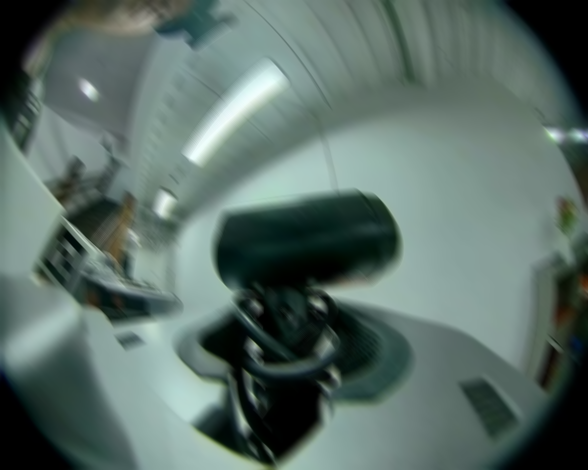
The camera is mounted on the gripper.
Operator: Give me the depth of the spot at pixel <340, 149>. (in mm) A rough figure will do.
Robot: Approx. 853 millimeters.
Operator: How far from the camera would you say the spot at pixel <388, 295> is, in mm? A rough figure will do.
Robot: Approx. 530 millimeters.
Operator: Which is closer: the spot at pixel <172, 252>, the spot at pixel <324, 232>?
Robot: The spot at pixel <324, 232>.
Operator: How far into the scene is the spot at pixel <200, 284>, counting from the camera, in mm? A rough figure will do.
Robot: Approx. 1524 millimeters.
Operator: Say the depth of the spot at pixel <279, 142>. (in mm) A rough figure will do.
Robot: Approx. 1288 millimeters.
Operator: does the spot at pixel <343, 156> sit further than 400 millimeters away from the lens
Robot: Yes.
